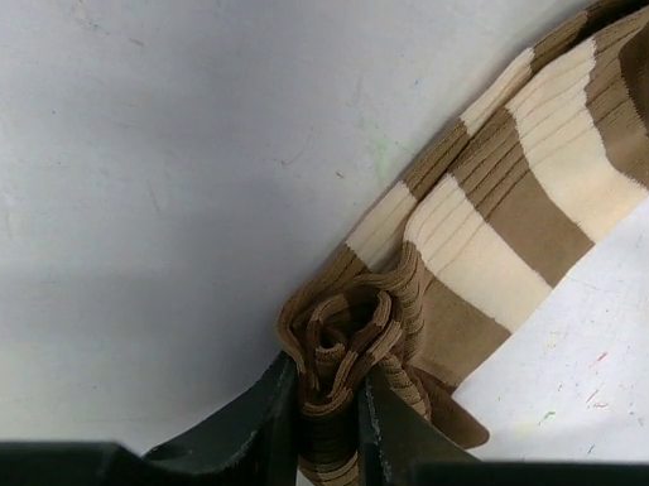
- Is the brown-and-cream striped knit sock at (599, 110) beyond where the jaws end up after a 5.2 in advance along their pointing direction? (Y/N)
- N
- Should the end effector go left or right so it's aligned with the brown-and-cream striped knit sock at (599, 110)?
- I'd say right.
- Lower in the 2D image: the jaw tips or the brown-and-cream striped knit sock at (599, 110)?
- The jaw tips are lower in the 2D image.
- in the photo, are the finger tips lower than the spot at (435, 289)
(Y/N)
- Y.
